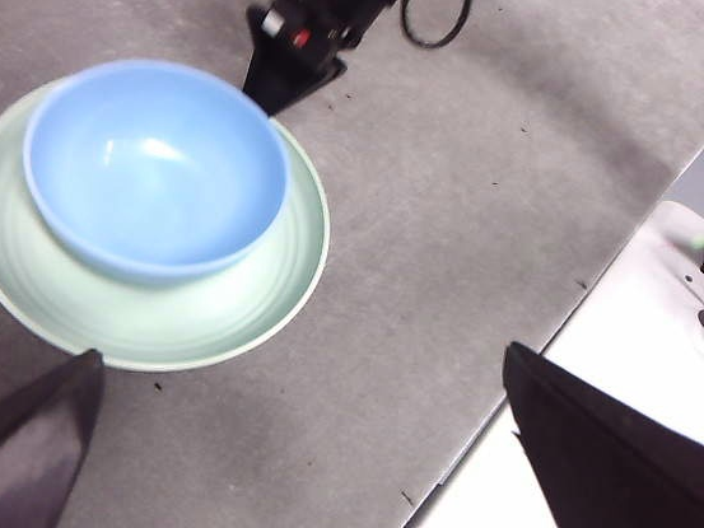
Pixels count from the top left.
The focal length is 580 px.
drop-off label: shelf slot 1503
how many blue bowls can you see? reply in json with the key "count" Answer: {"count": 1}
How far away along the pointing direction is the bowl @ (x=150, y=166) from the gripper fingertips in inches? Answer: 8.2
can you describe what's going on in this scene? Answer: a light blue bowl is sitting in a pale green dish on a grey surface with some small dark specks on it. dark gripper fingers poke in at the lower corners, and there's a black device with a cable near the top. a white surface shows at the right.
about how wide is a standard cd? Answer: a standard cd is about 12 centimetres across.
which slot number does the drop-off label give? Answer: the label gives slot 1503.
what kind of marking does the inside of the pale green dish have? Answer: faint concentric rings
